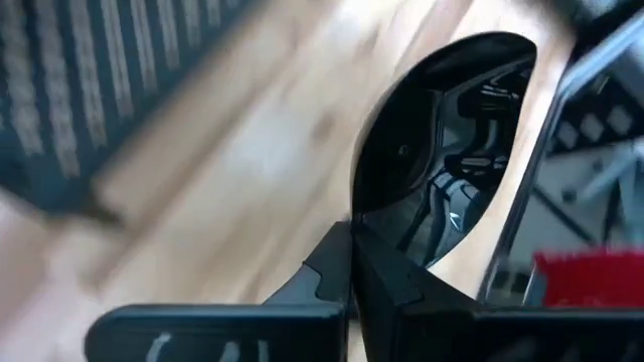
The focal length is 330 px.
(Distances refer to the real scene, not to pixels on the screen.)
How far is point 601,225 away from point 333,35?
48.5 cm

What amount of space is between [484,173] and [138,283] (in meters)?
0.250

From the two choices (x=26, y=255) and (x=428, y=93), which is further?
(x=26, y=255)

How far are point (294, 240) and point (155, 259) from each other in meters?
0.115

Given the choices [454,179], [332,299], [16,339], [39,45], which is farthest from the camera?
[39,45]

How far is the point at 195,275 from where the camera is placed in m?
0.263

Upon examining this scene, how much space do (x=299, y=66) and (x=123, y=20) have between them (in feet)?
0.509

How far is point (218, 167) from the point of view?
283 millimetres

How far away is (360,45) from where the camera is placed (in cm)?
36.1

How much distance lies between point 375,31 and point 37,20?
0.309 m

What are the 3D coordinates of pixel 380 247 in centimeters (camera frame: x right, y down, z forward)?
(1.5, 1.7, 8.6)

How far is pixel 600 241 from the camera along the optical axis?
1.579ft

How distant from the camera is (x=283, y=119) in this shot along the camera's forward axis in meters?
0.313

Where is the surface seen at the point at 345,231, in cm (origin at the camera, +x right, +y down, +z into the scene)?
(0.6, 1.4, 9.7)

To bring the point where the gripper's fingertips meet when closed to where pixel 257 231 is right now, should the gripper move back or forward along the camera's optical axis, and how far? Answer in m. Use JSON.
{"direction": "forward", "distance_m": 0.178}

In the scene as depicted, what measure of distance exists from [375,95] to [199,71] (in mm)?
182

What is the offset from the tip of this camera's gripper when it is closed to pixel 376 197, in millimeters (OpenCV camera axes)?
(10, -14, 14)

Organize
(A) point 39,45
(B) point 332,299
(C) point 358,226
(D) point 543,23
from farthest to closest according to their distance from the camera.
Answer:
1. (D) point 543,23
2. (A) point 39,45
3. (C) point 358,226
4. (B) point 332,299

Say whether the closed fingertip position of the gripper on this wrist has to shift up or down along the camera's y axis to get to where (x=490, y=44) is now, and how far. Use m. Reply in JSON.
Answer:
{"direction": "up", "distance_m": 0.068}

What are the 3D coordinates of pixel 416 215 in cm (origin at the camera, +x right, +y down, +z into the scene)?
(3.7, 1.3, 13.2)

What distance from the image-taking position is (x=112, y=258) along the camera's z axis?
9.54 inches

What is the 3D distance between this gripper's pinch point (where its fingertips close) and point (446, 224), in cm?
5.1

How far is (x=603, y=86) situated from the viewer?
1.797 ft

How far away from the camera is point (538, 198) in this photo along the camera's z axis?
17.44 inches

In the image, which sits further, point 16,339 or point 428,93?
point 16,339

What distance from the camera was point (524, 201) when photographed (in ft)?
1.411
